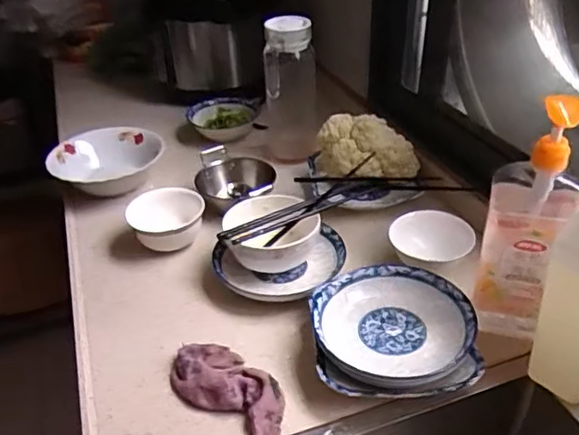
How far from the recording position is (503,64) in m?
0.884

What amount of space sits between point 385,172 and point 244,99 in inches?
15.87

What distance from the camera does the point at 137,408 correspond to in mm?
597

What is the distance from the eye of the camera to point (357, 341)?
0.624m

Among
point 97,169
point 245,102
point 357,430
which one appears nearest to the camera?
point 357,430

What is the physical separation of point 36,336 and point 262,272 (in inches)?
48.38

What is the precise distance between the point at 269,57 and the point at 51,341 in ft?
4.008

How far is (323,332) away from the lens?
61.7 centimetres

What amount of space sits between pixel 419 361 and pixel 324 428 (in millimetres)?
125

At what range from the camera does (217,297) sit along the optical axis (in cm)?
75.1

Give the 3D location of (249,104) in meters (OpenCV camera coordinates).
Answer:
(-0.084, -0.231, 1.167)

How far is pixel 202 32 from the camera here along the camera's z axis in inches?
44.80

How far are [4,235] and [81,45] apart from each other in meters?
0.538

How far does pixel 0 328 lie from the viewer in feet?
5.584

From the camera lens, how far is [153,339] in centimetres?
68.0

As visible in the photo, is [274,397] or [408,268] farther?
[408,268]

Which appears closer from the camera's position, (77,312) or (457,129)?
(77,312)

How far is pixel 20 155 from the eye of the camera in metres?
1.437

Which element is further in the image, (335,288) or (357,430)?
(335,288)

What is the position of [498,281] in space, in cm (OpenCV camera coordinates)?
(23.5, 7.3, 62.2)

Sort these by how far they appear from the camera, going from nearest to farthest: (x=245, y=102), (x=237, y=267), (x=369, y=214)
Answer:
(x=237, y=267), (x=369, y=214), (x=245, y=102)

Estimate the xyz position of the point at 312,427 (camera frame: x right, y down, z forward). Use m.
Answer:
(0.024, 0.221, 0.567)

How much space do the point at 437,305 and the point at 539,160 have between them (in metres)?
0.203
